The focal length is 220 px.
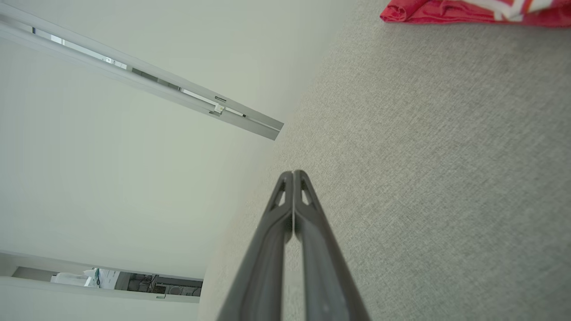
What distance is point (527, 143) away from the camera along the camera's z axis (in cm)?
11.1

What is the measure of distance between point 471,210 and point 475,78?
88mm

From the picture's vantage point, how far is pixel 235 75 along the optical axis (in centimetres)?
67.6

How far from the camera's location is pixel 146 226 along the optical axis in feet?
3.159

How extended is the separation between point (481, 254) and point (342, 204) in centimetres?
10.8

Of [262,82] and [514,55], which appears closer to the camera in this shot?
[514,55]

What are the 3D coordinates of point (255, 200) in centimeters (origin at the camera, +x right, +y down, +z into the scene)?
(-5.4, 7.8, 42.1)

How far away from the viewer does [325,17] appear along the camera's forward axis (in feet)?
2.046

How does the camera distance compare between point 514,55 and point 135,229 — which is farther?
point 135,229

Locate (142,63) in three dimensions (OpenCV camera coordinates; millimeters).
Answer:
(-407, -277, 621)

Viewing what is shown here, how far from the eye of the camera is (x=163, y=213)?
93.7 cm

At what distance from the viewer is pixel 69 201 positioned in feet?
2.725

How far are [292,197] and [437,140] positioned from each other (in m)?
0.127

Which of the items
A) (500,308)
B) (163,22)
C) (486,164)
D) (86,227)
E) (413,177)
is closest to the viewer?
(500,308)

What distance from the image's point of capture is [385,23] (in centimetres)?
24.8

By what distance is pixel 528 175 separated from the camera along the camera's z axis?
4.22 inches

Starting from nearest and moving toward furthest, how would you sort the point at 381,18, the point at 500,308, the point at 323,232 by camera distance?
the point at 323,232
the point at 500,308
the point at 381,18

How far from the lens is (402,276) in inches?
5.73

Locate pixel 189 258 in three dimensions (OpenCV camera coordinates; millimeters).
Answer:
(-492, 513, 1134)

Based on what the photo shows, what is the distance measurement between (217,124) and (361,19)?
569 mm

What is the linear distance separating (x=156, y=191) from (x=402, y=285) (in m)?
0.931

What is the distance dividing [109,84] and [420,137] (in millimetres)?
805

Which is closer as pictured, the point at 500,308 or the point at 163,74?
the point at 500,308
